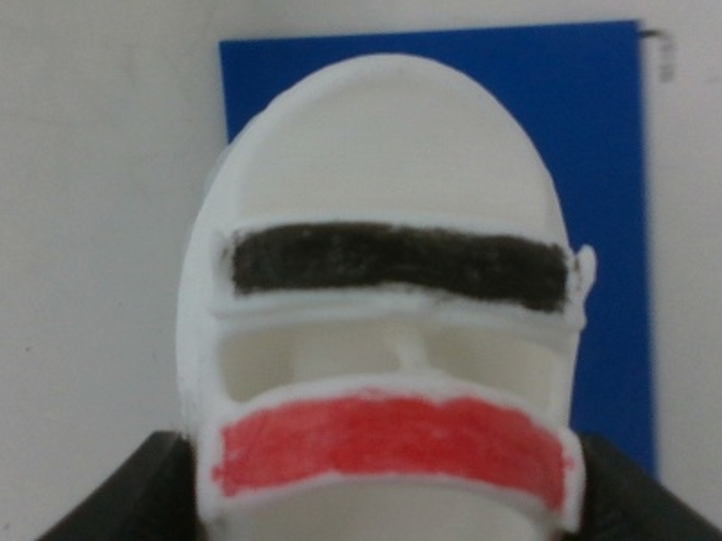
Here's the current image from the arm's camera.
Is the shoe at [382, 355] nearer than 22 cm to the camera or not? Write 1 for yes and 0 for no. 1
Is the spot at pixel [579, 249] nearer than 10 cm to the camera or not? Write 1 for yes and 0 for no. 0
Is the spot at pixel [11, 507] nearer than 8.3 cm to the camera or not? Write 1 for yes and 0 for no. 0
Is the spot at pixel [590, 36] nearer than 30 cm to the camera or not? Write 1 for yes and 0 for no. 1
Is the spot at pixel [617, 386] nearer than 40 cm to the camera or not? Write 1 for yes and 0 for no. 1
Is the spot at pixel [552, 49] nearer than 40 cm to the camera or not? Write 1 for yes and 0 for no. 1
